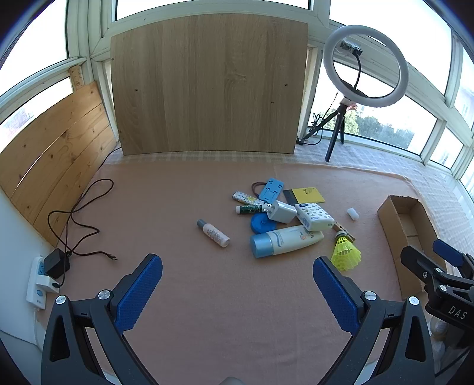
Input: How far does the camera sit from the white bottle at (285, 240)?
A) 0.333 m
B) 0.194 m
C) 0.113 m
Output: A)
Input: open gripper how much for the blue lid at (260, 242)?
A) 0.012 m
B) 0.039 m
C) 0.022 m
Output: B)
